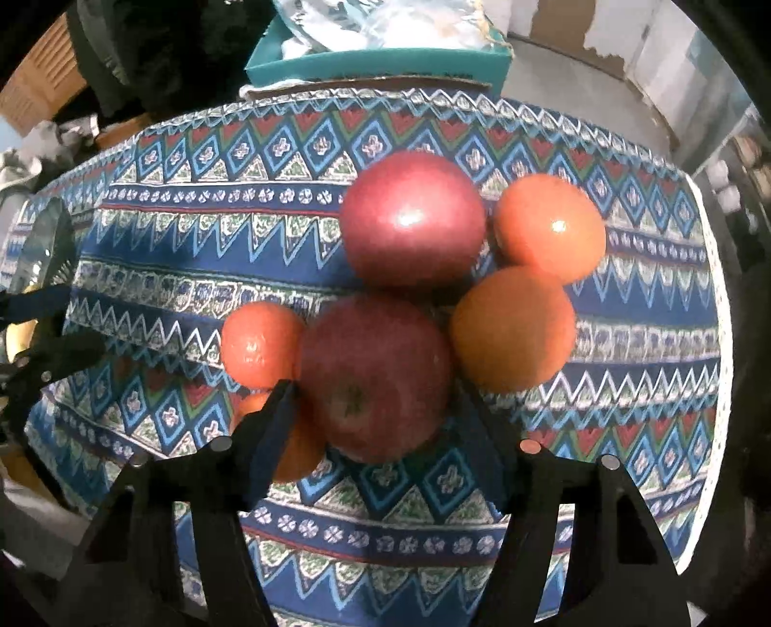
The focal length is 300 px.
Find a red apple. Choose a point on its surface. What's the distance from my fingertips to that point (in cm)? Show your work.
Where the fingertips would meet: pixel (375, 394), depth: about 12.9 cm
Red apple: pixel (376, 366), depth: about 10.4 cm
Forward = object depth - fingertip depth = 10.4 - 12.9 = -2.5 cm
Right of the fingertips: about 0.0 cm
Down from the fingertips: about -1.7 cm
Straight-line distance = sqrt(forward^2 + right^2 + down^2) = sqrt((-2.5)^2 + 0.0^2 + (-1.7)^2) = 3.0 cm
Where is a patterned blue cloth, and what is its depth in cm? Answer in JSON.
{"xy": [215, 214], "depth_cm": 19.1}
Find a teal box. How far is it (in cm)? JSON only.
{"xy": [266, 68], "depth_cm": 26.7}
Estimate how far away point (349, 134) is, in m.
0.184
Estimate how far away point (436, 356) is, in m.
0.111
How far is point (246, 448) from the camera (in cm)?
7.3
